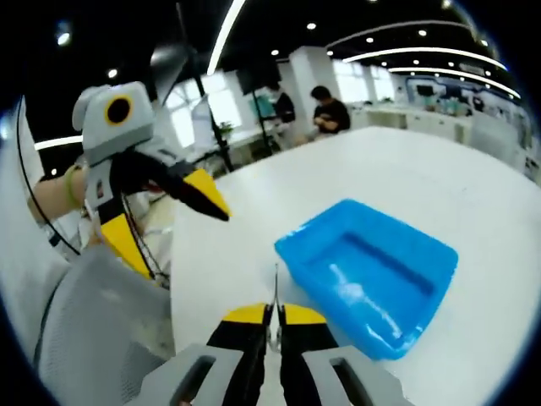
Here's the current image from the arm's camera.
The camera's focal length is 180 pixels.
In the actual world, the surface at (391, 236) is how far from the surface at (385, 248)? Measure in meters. Straight line: 0.020 m.
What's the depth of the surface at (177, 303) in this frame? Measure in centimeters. Somewhere near 21.2 cm.
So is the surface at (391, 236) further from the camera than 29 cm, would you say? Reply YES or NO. NO
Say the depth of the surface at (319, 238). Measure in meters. 0.220 m, roughly.
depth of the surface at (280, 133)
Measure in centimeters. Depth: 193.0 cm.
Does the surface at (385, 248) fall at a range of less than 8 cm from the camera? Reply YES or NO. NO
